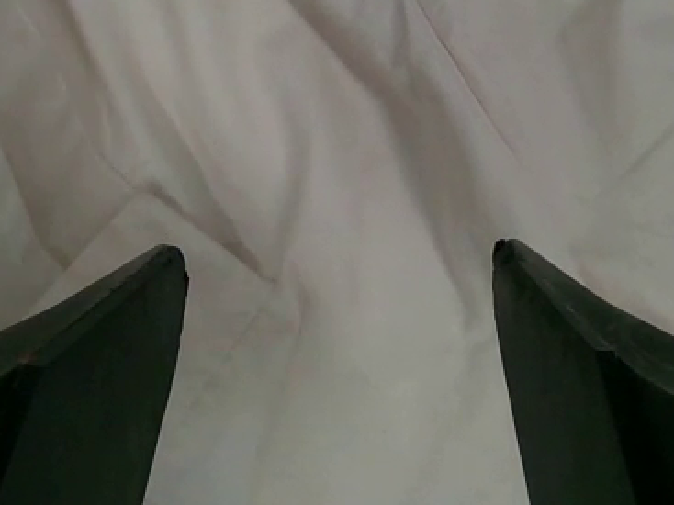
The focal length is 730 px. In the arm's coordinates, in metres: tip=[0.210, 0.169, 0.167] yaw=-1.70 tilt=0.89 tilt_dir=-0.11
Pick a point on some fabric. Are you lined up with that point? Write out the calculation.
Fabric: at (379, 52)
Spot straight below the gripper: (361, 220)
Offset right in the image ~ 0.008 m
Offset up in the image ~ 0.062 m
Image right, in the arm's axes = (cos(yaw), sin(yaw)) = (cos(-1.70), sin(-1.70)) = (-0.129, -0.992)
Image up, in the arm's axes = (-sin(yaw), cos(yaw)) = (0.992, -0.129)
Move = offset right * image right + offset up * image up = 0.008 * (-0.129, -0.992) + 0.062 * (0.992, -0.129) = (0.060, -0.016) m
Goal = tip + move = (0.210, 0.169) + (0.060, -0.016) = (0.270, 0.153) m
Distance to move = sqrt(0.060**2 + (-0.016)**2) = 0.062 m
Lined up (within 0.02 m)? 0.062 >= 0.02, so no
